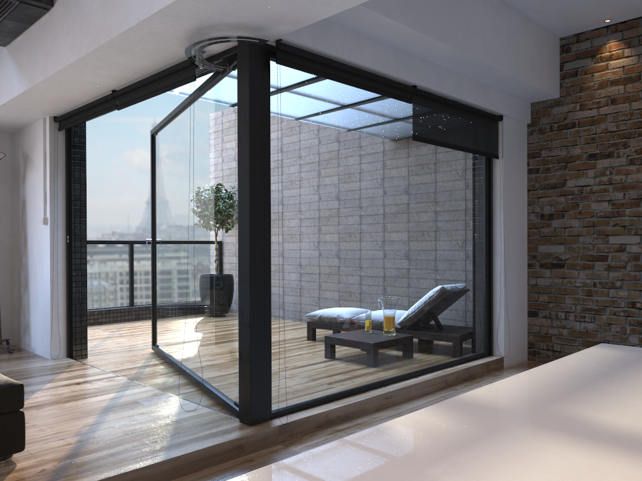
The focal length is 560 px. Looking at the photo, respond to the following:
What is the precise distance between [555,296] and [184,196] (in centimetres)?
327

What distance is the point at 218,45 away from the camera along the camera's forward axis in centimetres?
304

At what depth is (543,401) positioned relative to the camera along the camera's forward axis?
2.87 ft

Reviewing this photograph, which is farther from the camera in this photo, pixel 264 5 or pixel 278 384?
pixel 278 384

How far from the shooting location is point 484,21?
3.91m

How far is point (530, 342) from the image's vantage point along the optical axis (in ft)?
16.5

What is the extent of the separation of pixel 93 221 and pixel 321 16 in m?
41.1

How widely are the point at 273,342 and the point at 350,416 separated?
2.32 ft

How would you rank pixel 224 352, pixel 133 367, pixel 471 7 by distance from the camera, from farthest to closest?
pixel 133 367 > pixel 471 7 > pixel 224 352

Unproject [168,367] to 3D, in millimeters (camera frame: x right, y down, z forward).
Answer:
(-1244, 965, 4531)

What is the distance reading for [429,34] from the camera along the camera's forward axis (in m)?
3.42

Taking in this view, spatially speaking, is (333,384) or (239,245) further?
(333,384)

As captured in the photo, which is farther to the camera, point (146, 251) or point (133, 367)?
point (146, 251)

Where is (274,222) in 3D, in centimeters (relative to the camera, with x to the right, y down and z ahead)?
(-26, -15, 310)

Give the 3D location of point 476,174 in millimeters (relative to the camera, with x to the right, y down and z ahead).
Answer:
(1301, -626, 4660)

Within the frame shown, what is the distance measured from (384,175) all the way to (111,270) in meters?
4.72

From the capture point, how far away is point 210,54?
3.19m

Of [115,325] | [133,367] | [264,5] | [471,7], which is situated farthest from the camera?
[115,325]

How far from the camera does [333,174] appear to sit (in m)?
3.43

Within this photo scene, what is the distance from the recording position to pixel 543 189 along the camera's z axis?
16.2 ft

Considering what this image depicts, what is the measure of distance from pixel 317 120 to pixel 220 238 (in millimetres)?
935

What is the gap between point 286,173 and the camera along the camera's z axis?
3.16m

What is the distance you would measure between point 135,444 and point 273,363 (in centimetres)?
81
